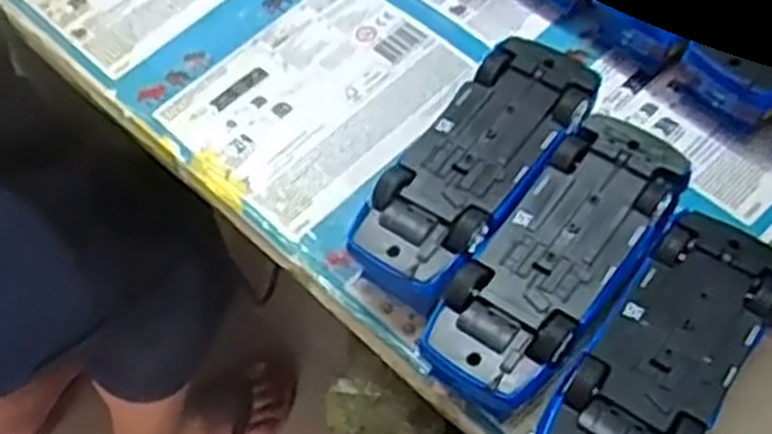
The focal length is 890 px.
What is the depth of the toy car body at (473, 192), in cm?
39.1
